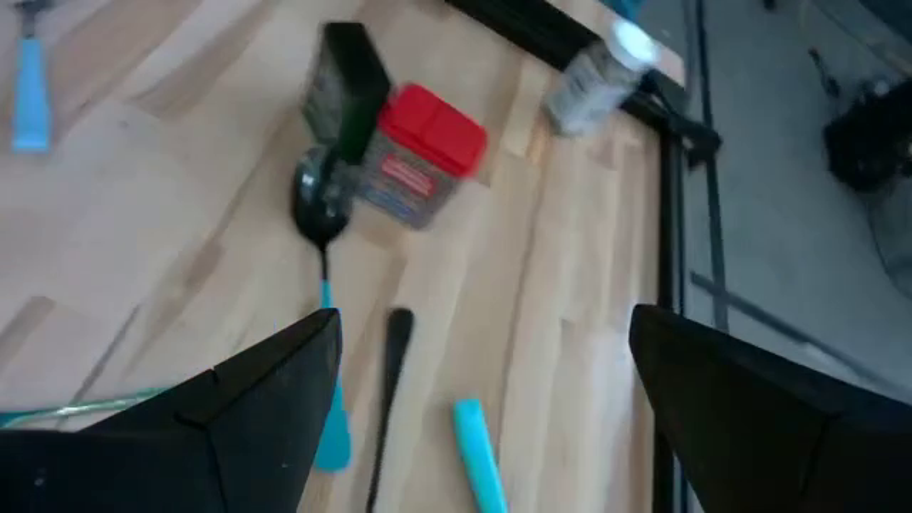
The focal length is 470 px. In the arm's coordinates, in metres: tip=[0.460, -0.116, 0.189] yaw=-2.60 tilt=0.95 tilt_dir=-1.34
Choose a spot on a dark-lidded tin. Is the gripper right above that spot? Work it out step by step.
Dark-lidded tin: at (349, 86)
Going straight down, the gripper lands at: (342, 442)
Offset right in the image ~ -0.034 m
Offset up in the image ~ 0.187 m
Image right, in the arm's axes = (cos(yaw), sin(yaw)) = (cos(-2.60), sin(-2.60)) = (-0.857, -0.516)
Image up, in the arm's axes = (-sin(yaw), cos(yaw)) = (0.516, -0.857)
Move = offset right * image right + offset up * image up = -0.034 * (-0.857, -0.516) + 0.187 * (0.516, -0.857) = (0.126, -0.143) m
Target = tip + move = (0.460, -0.116) + (0.126, -0.143) = (0.586, -0.259) m
Length of the move = sqrt(0.126**2 + (-0.143)**2) = 0.191 m
Lined up (within 0.02 m)? 0.191 >= 0.02, so no
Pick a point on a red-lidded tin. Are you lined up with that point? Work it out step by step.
Red-lidded tin: at (421, 148)
Going straight down, the gripper lands at: (342, 442)
Offset right in the image ~ 0.013 m
Offset up in the image ~ 0.156 m
Image right, in the arm's axes = (cos(yaw), sin(yaw)) = (cos(-2.60), sin(-2.60)) = (-0.857, -0.516)
Image up, in the arm's axes = (-sin(yaw), cos(yaw)) = (0.516, -0.857)
Move = offset right * image right + offset up * image up = 0.013 * (-0.857, -0.516) + 0.156 * (0.516, -0.857) = (0.069, -0.140) m
Target = tip + move = (0.460, -0.116) + (0.069, -0.140) = (0.529, -0.256) m
Length of the move = sqrt(0.069**2 + (-0.140)**2) = 0.156 m
Lined up (within 0.02 m)? 0.156 >= 0.02, so no
